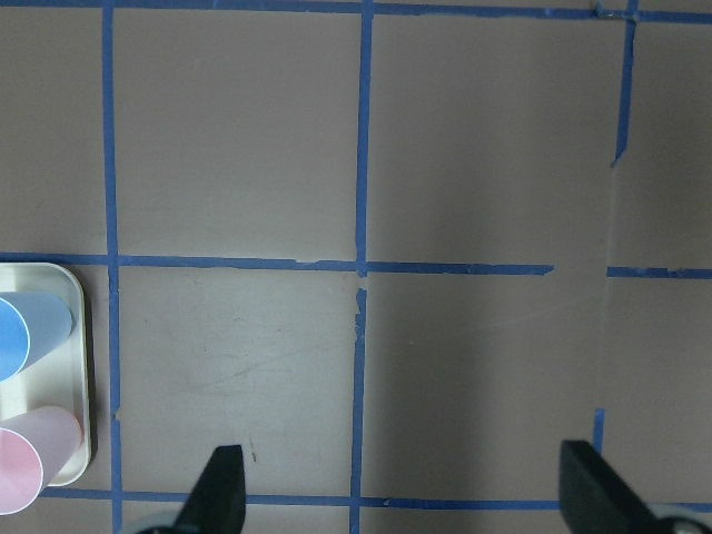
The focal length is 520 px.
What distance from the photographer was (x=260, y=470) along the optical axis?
51.9 centimetres

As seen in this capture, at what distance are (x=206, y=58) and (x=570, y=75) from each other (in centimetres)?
33.9

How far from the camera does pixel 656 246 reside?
0.498 meters

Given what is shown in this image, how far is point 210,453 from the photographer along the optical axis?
51.8 cm

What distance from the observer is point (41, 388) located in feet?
1.663

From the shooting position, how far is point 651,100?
0.484 m

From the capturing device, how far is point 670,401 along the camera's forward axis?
1.683 feet

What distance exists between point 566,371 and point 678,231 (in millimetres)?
171

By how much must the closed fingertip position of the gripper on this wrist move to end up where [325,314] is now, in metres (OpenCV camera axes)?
(-0.045, -0.013, 0.343)

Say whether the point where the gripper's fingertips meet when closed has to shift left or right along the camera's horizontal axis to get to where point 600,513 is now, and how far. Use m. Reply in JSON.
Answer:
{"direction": "right", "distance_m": 0.044}

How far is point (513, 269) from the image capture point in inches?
19.66

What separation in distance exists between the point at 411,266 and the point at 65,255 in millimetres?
334

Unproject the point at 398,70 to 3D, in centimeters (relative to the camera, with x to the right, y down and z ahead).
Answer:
(3.7, -18.5, 48.0)

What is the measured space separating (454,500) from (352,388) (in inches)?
6.12

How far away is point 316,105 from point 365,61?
0.198 feet

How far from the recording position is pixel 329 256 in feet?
1.634

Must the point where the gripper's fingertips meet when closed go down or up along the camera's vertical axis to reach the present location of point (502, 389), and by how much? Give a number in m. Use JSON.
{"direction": "down", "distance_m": 0.062}

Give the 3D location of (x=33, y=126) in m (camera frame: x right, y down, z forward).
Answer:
(-0.307, -0.135, 0.485)

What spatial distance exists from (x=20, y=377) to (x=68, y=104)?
270 mm

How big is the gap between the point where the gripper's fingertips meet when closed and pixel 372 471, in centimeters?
38.8

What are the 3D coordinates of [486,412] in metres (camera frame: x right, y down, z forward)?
(0.127, 0.142, 0.513)

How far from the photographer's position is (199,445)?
0.517 meters
